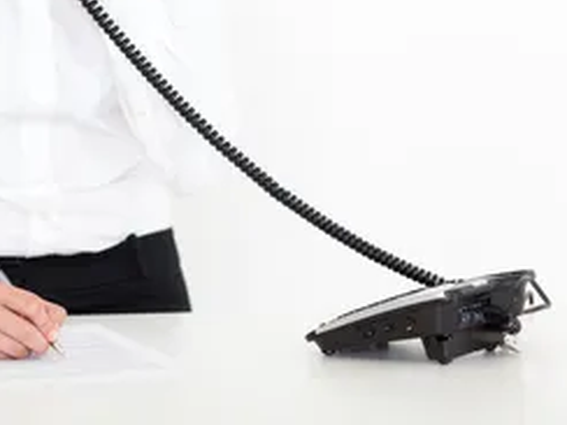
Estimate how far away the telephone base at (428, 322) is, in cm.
240.5
